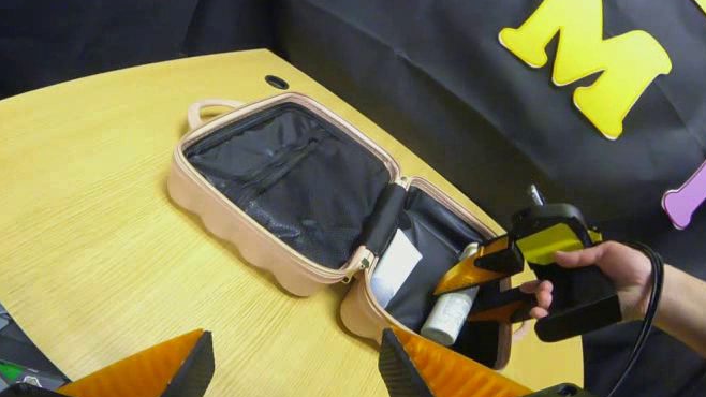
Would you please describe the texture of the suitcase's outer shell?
Wavy, with rounded ridges
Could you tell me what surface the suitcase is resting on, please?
A light wood-grain tabletop
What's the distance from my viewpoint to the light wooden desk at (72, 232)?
0.206 m
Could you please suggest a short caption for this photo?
Packing a small open suitcase
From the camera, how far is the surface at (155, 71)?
0.402 m
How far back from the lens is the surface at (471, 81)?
0.626 m
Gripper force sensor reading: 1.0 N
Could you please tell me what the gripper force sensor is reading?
The gripper force sensor reads 1.0 N.
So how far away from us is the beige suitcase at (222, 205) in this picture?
0.268 m
